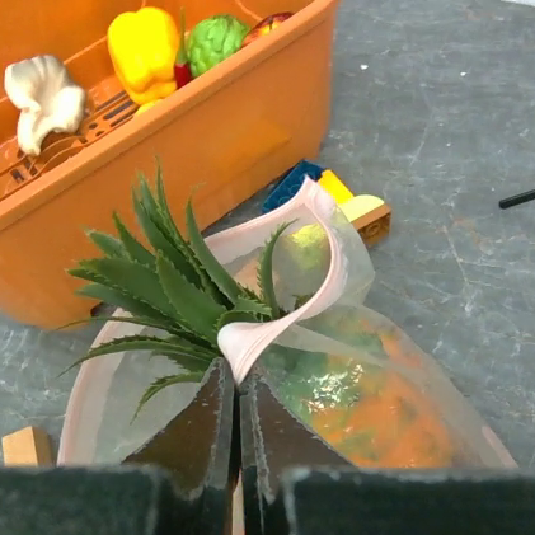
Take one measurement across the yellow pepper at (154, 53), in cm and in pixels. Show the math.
Actual size ≈ 6.8 cm
Edge pixels: (114, 66), (182, 45)
Apparent size = √((182 - 114)² + (66 - 45)²) = 71 px
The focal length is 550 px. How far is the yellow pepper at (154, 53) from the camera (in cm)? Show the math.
Depth = focal length · actual size / apparent size = 550 · 6.8 / 71 = 52.7 cm
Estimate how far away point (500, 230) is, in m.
0.447
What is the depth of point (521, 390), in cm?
38.2
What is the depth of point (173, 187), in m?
0.398
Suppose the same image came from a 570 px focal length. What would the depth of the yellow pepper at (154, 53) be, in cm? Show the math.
Depth = focal length · actual size / apparent size = 570 · 6.8 / 71 = 54.6 cm
